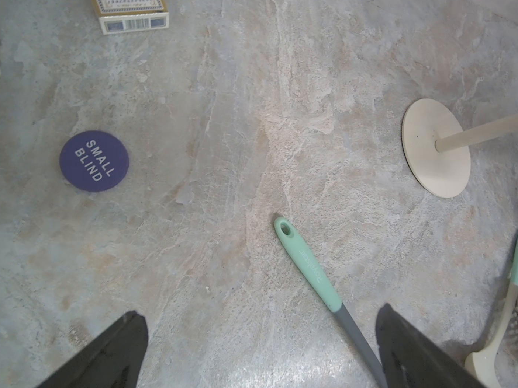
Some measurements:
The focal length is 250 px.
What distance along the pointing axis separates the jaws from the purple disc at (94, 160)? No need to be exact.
About 12 centimetres.

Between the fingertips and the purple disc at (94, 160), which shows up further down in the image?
The fingertips.

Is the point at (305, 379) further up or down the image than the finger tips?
Down.

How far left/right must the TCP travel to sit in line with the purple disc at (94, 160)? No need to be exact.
Left: 13 centimetres.

